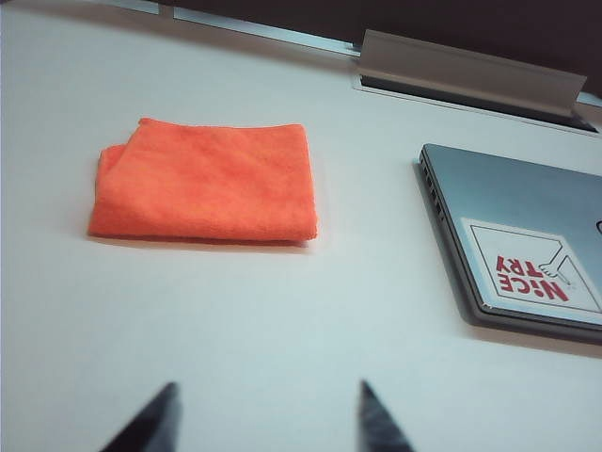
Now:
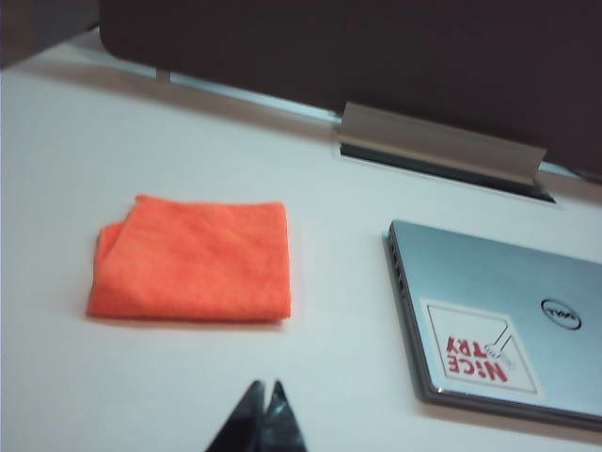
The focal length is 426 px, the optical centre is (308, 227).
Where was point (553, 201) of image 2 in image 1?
[595, 130]
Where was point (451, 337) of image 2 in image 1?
[500, 256]
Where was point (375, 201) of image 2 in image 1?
[403, 130]
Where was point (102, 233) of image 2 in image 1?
[103, 154]
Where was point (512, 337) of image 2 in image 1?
[568, 257]
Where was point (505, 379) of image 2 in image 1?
[565, 299]
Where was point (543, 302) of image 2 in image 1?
[598, 224]
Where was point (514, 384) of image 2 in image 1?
[576, 304]
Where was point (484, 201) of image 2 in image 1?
[522, 131]
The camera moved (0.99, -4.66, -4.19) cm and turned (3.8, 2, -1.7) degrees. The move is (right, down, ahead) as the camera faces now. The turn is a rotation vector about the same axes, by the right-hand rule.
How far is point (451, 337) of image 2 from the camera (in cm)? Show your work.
Same point in image 1: (500, 256)
Lens distortion: small
Without the rotation = (500, 256) rotated by (-3.8, -2, 1.7) degrees = (482, 289)
Shift in y = 289 - 337 = -48 px
Pixels from centre = 289 - 227 = 62 px
Depth = (focal length * move down - pixels from centre * move ahead) / shift = (426 * (-4.66) - 62 * (-4.19)) / (-48) = (-1985.16 - (-259.78)) / (-48) = -1725.38 / (-48) = 35.9 cm
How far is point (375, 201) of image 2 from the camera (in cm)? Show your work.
Same point in image 1: (403, 130)
Lens distortion: small
Without the rotation = (403, 130) rotated by (-3.8, -2, 1.7) degrees = (389, 162)
Shift in y = 162 - 201 = -39 px
Pixels from centre = 162 - 227 = -65 px
Depth = (focal length * move down - pixels from centre * move ahead) / shift = (426 * (-4.66) - (-65) * (-4.19)) / (-39) = (-1985.16 - 272.35) / (-39) = -2257.51 / (-39) = 57.9 cm
